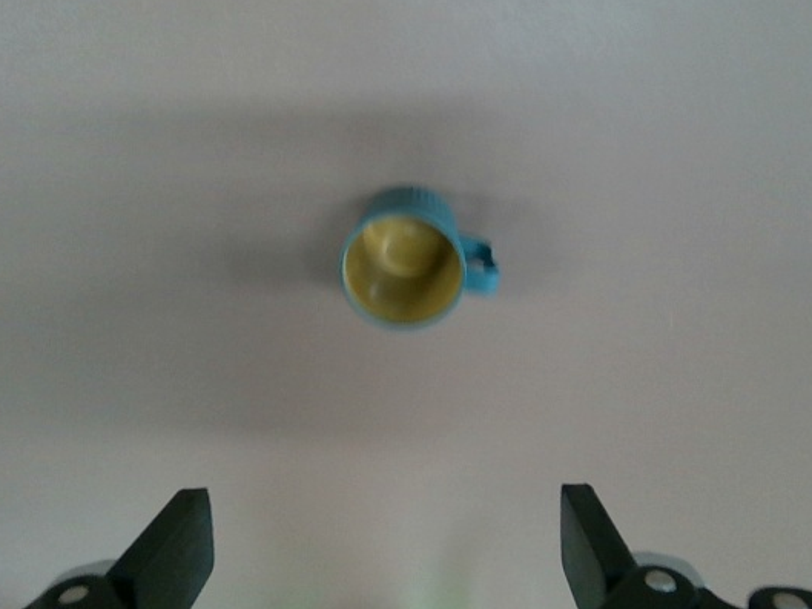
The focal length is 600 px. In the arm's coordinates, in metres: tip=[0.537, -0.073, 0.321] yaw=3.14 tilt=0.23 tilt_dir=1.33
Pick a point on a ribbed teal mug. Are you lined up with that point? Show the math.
Ribbed teal mug: pixel (404, 258)
Where the gripper would land: (430, 217)
Error right in the image ~ -0.020 m
Error up in the image ~ -0.032 m
Image right, in the arm's axes = (cos(yaw), sin(yaw)) = (cos(3.14), sin(3.14)) = (-1.000, 0.002)
Image up, in the arm's axes = (-sin(yaw), cos(yaw)) = (-0.002, -1.000)
Move = error right * image right + error up * image up = -0.020 * (-1.000, 0.002) + (-0.032) * (-0.002, -1.000) = (0.020, 0.032) m
Target = tip + move = (0.537, -0.073) + (0.020, 0.032) = (0.557, -0.041) m
Length of the move = sqrt(0.020**2 + 0.032**2) = 0.038 m
Lined up (within 0.02 m)? 0.038 >= 0.02, so no
